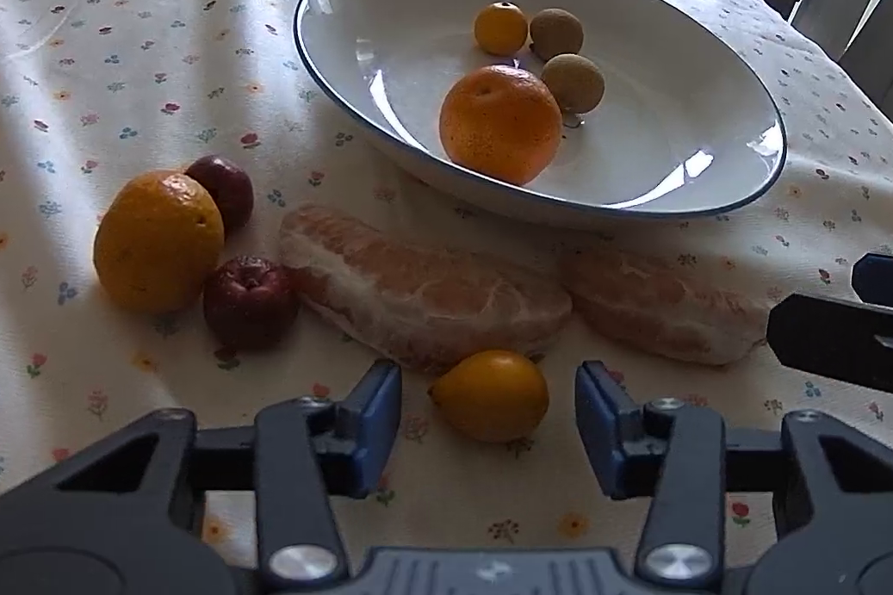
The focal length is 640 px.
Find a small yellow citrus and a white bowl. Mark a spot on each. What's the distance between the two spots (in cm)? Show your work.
Small yellow citrus: pixel (491, 396), depth: about 15.6 cm
White bowl: pixel (687, 136), depth: about 28.1 cm
Offset across the image: about 12.2 cm
Depth offset = 28.1 - 15.6 = 12.5 cm
Total distance = sqrt(offset across the image^2 + depth offset^2) = sqrt(12.2^2 + 12.5^2) = 17.5 cm
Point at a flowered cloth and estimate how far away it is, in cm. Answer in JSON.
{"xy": [36, 58], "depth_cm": 23.2}
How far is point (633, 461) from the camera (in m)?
0.093
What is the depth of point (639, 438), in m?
0.098
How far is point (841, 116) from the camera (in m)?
0.369
